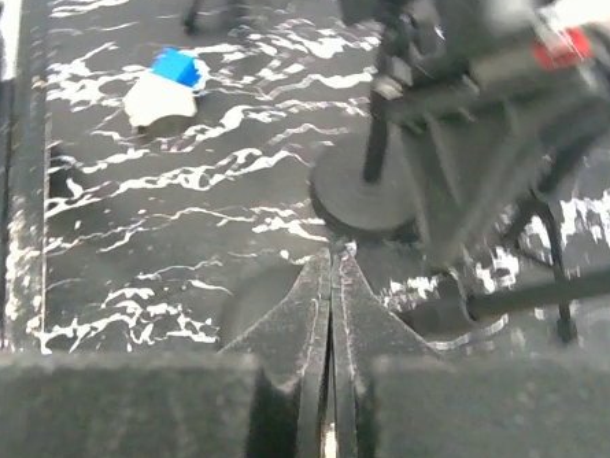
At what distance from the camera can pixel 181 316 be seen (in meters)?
0.440

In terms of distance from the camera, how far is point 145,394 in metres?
0.034

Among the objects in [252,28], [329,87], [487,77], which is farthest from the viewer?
[252,28]

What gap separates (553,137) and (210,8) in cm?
48.4

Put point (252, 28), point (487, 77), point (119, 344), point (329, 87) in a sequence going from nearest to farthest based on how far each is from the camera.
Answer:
point (487, 77) < point (119, 344) < point (329, 87) < point (252, 28)

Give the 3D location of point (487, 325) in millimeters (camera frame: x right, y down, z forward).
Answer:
(150, 79, 439)

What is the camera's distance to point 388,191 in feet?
1.576

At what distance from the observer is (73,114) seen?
53.6 cm

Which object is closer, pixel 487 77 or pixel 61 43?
pixel 487 77

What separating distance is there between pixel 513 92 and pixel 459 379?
0.702 ft

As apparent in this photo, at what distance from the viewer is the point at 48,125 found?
1.737ft

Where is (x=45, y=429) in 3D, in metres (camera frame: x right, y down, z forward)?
(-0.015, 0.012, 0.033)

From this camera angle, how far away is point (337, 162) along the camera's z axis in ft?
1.627

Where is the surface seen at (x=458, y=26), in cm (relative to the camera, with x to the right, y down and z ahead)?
(7.0, -9.2, 23.6)

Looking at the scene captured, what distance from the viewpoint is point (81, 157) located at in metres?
0.512

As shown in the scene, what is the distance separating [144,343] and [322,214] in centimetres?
18.0

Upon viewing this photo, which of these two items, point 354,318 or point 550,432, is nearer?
point 550,432

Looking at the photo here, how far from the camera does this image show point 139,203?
1.604 feet

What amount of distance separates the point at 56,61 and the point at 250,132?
8.94 inches

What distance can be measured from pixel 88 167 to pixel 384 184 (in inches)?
10.77

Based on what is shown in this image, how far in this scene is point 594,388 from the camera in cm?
3.3

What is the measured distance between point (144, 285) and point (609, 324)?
38.8 centimetres

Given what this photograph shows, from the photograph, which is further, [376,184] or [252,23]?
[252,23]
